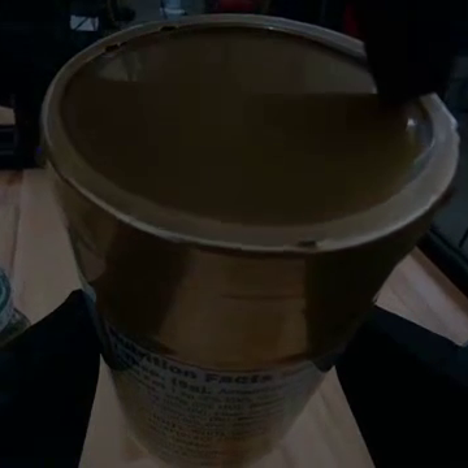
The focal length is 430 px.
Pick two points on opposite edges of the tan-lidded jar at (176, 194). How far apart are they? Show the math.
Actual size ≈ 5.8 cm
Edge pixels: (44, 104), (362, 321)
Size in the image = sqrt((362 - 44)^2 + (321 - 104)^2) = 385 px
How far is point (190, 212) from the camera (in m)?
0.051
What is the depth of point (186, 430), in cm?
8.3
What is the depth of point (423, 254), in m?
0.420
